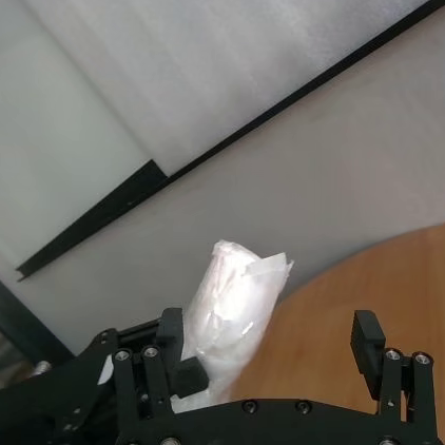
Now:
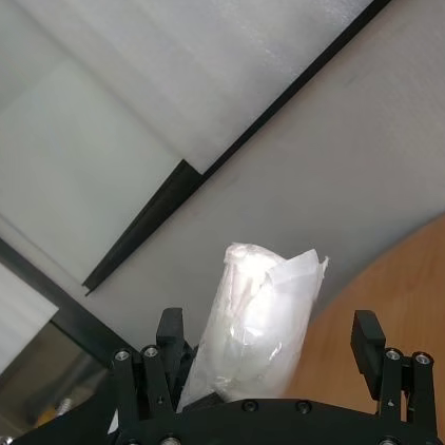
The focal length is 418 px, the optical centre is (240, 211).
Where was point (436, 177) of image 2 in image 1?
[378, 210]
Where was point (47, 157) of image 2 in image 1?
[7, 135]
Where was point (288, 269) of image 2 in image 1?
[264, 265]
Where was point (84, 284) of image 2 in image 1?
[19, 269]
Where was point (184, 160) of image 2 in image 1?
[152, 161]
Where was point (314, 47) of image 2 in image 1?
[293, 83]
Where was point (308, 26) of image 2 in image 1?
[290, 64]
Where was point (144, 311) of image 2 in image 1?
[80, 303]
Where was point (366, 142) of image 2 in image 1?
[324, 171]
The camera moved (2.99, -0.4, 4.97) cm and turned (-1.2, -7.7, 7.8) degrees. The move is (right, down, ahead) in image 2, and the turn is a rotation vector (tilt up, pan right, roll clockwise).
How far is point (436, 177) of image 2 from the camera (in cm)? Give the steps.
Match in image 1: (378, 210)
Lens distortion: small
With the camera's turn undone = (378, 210) rotated by (1.2, 7.7, -7.8) degrees = (441, 177)
Parallax in x = 441 - 436 = 5 px, too small to triangulate
Depth ~ 50.4 cm
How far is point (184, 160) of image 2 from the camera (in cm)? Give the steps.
Match in image 1: (152, 161)
Lens distortion: small
With the camera's turn undone = (152, 161) rotated by (1.2, 7.7, -7.8) degrees = (203, 162)
Parallax in x = 203 - 184 = 19 px
Pixels from centre = 203 - 240 = -37 px
Depth = (focal length * move right - pixels from centre * move ahead) / parallax = (418 * 2.99 - (-37) * 4.97) / 19 = (1249.82 - (-183.89)) / 19 = 1433.71 / 19 = 75.5 cm
